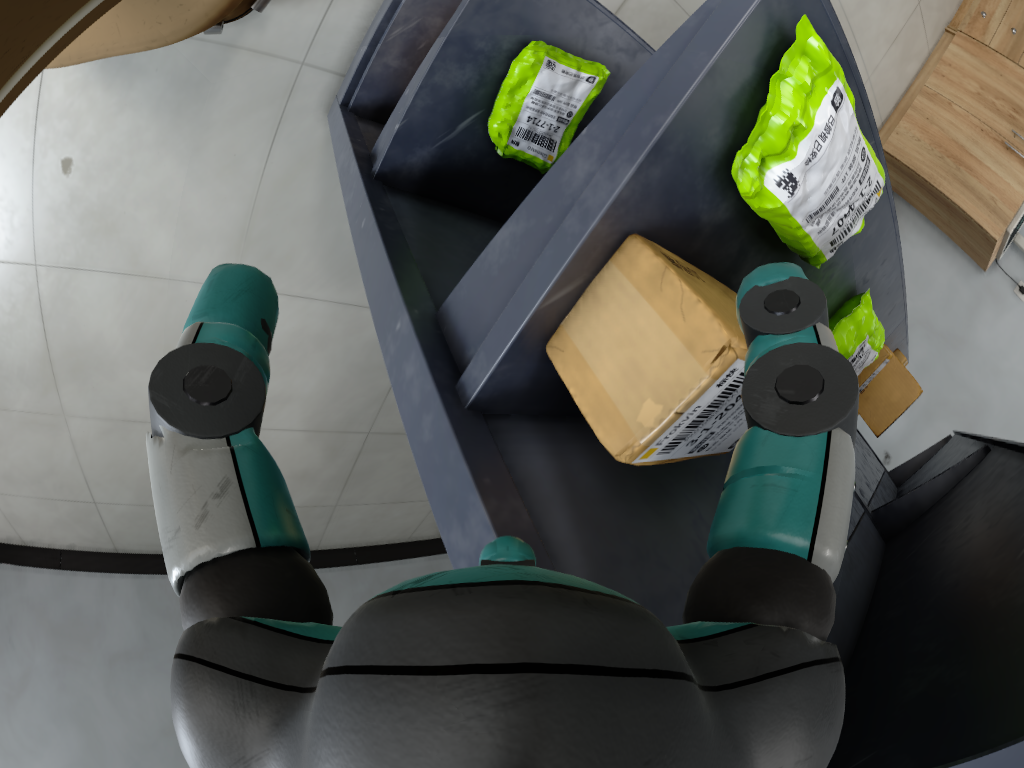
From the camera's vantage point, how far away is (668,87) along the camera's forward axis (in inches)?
6.84

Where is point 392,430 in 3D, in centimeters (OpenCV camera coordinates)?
(-48.4, 18.8, 175.1)

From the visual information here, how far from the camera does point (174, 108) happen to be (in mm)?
607

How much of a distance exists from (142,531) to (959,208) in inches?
161.73

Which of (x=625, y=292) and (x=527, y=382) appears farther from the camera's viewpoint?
(x=527, y=382)

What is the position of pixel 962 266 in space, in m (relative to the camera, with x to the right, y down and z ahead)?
(2.382, -0.621, 1.421)

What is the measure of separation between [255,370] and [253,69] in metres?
0.976

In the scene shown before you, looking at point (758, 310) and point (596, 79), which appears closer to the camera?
point (758, 310)

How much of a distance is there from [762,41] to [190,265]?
119.9 centimetres

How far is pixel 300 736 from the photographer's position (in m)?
0.031

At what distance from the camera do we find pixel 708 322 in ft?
0.601

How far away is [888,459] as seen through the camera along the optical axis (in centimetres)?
175.4

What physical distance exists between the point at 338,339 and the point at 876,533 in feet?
4.901

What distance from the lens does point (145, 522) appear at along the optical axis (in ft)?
4.942

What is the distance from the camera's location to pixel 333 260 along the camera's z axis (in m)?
1.084

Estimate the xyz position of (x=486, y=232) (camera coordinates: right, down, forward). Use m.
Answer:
(-0.034, -0.202, 0.568)

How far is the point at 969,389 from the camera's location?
4.607ft

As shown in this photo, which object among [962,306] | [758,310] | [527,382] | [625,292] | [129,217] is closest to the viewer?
[758,310]

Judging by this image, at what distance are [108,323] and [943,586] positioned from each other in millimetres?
1711

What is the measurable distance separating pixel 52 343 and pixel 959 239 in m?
3.722

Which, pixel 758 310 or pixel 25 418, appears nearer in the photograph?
pixel 758 310

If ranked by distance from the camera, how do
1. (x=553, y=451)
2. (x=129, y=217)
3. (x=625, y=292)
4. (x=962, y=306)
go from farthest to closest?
1. (x=962, y=306)
2. (x=129, y=217)
3. (x=553, y=451)
4. (x=625, y=292)

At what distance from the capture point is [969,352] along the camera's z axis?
1.409 meters
